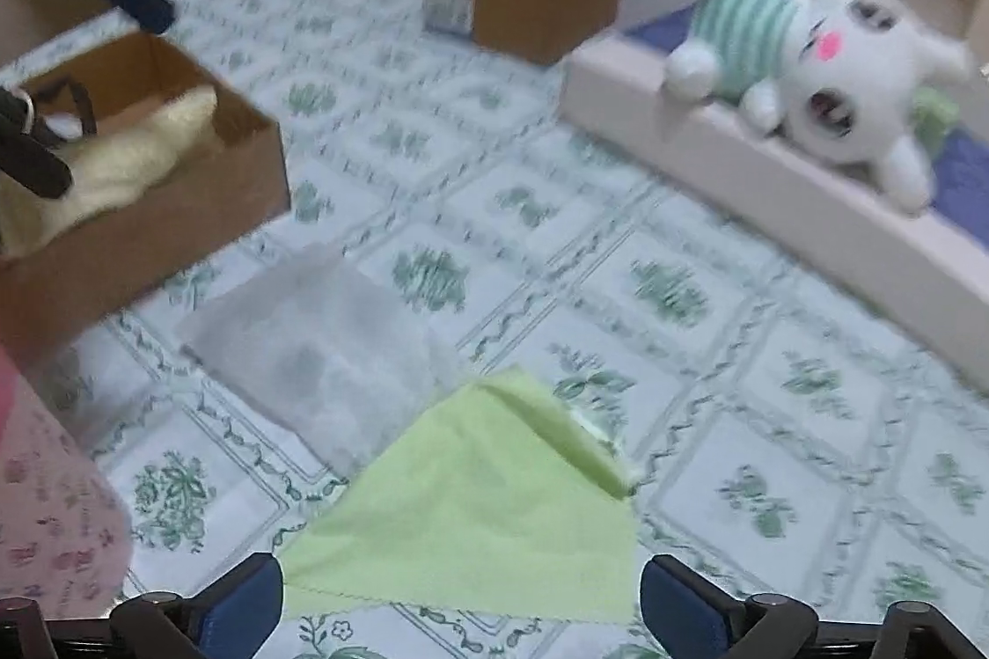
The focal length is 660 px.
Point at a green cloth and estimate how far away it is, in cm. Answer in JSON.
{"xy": [495, 506], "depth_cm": 26.8}
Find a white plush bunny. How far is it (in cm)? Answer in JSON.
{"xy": [832, 65], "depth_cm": 29.6}
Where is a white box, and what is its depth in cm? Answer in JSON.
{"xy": [920, 272], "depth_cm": 31.5}
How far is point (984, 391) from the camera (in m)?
0.317
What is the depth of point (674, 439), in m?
0.298
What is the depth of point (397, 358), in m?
0.317
